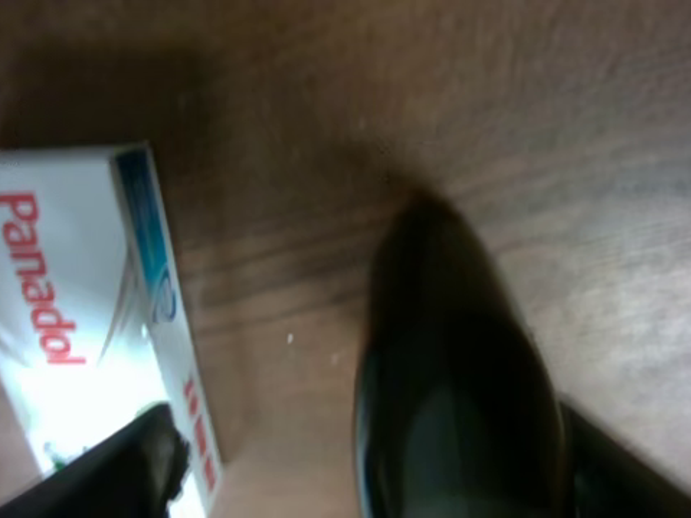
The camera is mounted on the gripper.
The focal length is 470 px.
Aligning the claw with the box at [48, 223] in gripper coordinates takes 2.7 in left and 1.3 in up.
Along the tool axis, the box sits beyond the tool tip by 1.3 in.
